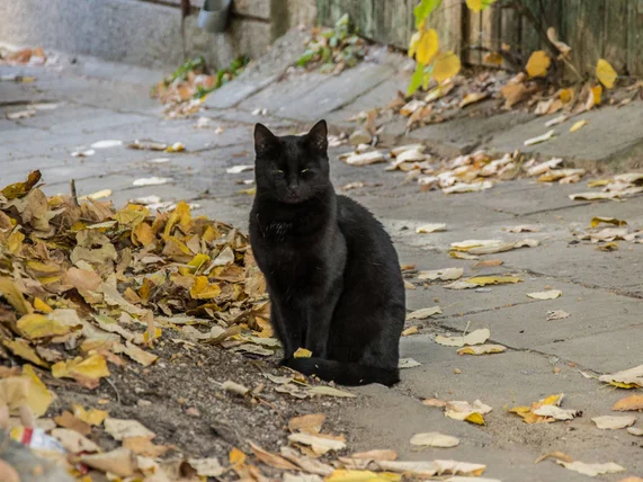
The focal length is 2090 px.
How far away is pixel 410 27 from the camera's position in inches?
713

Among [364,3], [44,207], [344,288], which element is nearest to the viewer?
[344,288]

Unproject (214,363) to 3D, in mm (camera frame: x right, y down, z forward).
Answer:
(-342, 391, 6687)

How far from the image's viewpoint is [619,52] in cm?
1473

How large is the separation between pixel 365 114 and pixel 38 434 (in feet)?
40.8

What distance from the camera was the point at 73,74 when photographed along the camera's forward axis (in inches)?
1021

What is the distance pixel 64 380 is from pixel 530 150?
8716mm

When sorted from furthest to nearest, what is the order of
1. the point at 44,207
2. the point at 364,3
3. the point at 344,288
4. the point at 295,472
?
the point at 364,3
the point at 44,207
the point at 344,288
the point at 295,472

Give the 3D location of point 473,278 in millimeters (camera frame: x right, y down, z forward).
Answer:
(675, 168, 9286)

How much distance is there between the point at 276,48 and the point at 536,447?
49.8 feet

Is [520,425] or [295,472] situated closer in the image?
[295,472]

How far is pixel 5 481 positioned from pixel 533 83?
474 inches

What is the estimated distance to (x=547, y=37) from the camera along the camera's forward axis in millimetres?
15415

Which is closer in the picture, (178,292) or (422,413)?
(422,413)

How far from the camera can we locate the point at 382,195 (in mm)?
13388

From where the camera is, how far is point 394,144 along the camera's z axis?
16.0m

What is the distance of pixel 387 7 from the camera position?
1857 centimetres

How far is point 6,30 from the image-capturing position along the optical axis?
29804 millimetres

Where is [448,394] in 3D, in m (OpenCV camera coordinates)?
(0.41, 0.49, 6.71)

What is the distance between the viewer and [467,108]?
16062 mm

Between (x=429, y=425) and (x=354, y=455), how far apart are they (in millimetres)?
602

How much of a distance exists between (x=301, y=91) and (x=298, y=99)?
36 centimetres
